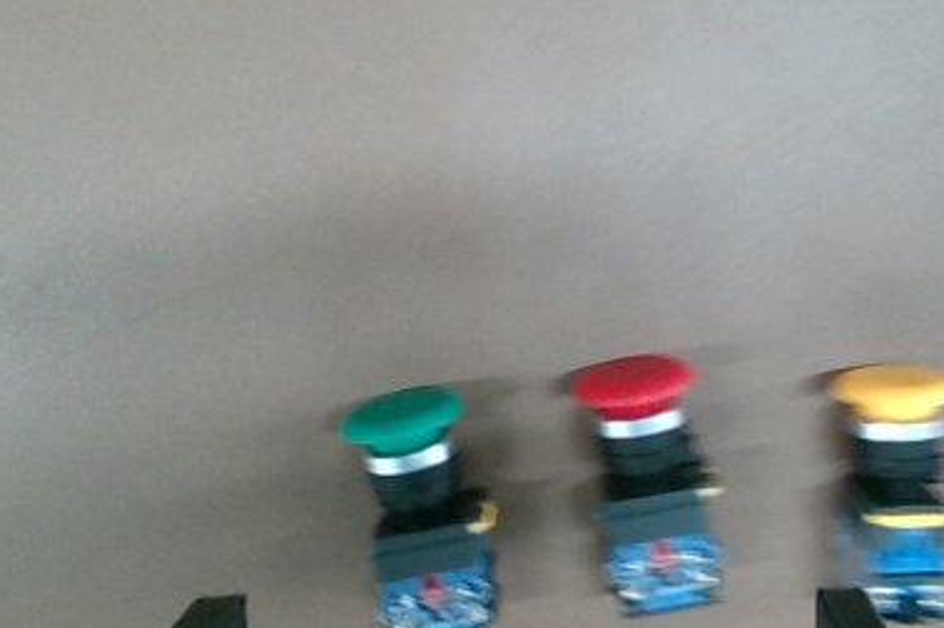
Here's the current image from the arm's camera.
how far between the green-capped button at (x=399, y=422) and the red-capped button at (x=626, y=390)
7.1 centimetres.
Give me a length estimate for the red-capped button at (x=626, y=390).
3.9 centimetres.
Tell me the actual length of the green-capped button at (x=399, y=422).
3.7 centimetres.
